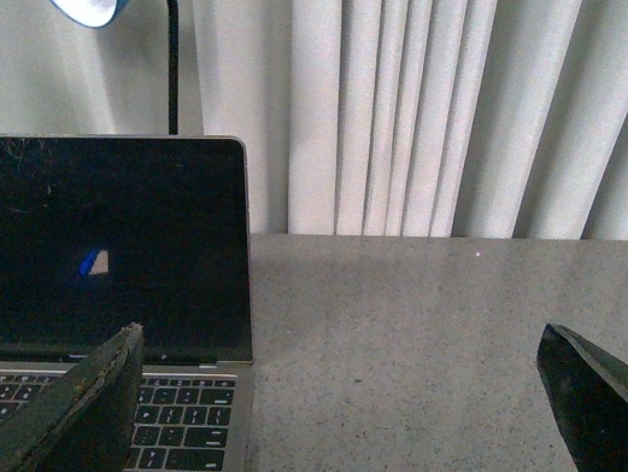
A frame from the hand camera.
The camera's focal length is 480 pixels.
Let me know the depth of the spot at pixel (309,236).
That's 633 mm.
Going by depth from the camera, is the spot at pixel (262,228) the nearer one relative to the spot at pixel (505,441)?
No.
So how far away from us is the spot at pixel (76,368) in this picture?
Close to 80 mm.
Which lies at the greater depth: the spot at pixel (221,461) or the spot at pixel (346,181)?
The spot at pixel (346,181), I'd say.
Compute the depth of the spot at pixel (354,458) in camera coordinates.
361 mm, roughly.
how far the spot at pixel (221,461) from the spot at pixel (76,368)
It's about 303 mm.
